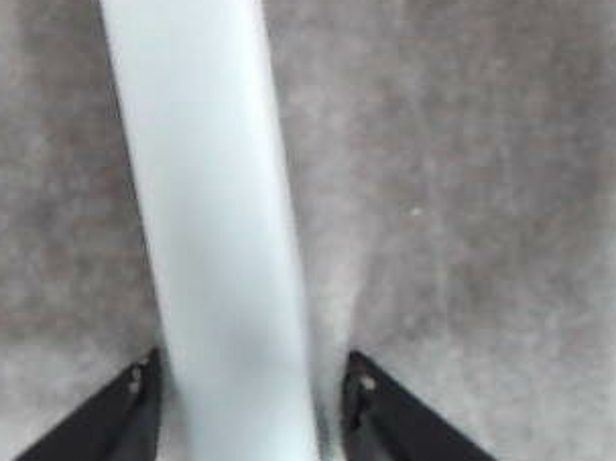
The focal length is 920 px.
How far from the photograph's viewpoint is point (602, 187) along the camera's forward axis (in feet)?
0.439

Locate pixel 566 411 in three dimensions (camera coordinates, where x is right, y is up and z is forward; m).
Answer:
(0.038, -0.026, 0.139)

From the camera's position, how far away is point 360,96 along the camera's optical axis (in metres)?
0.129

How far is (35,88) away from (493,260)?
69 millimetres

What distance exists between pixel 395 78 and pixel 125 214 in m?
0.043

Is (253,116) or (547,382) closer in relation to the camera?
(253,116)

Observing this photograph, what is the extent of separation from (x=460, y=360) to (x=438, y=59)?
0.143 feet

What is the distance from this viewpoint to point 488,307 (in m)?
0.135

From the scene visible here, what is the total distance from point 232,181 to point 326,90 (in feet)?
0.073

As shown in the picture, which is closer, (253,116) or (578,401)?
(253,116)

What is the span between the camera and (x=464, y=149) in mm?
132

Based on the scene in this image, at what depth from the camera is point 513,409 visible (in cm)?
13.8

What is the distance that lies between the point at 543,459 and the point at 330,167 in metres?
0.054

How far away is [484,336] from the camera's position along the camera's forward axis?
0.446ft

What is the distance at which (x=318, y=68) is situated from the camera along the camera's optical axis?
0.128 meters

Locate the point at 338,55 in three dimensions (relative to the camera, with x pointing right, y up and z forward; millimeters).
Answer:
(4, 24, 128)

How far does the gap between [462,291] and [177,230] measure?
4.3 centimetres

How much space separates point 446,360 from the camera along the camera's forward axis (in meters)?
0.136

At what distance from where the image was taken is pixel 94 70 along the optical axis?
0.126 metres

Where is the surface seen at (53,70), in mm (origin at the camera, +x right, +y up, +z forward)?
(-35, 22, 126)
